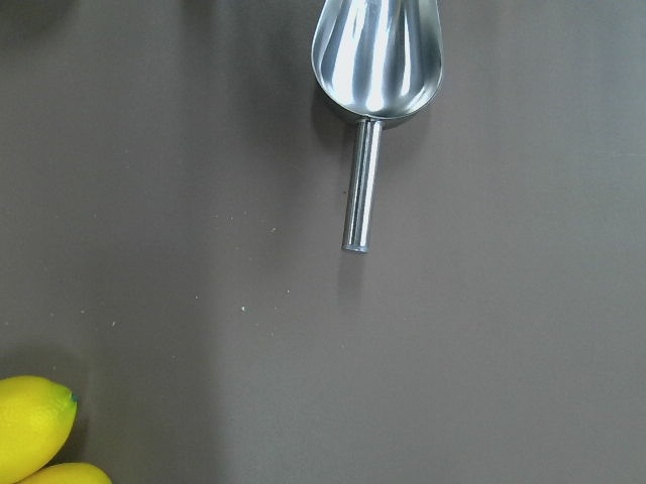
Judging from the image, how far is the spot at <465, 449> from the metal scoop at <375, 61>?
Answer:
Roughly 317 mm
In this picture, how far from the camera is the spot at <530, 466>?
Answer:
Roughly 382 mm
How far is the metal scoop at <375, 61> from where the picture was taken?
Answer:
Roughly 358 mm
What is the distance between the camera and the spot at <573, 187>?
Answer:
Roughly 389 mm
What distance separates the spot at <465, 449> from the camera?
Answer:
Roughly 377 mm
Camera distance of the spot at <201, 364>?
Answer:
Roughly 360 mm
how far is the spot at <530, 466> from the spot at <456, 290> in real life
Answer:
Roughly 157 mm
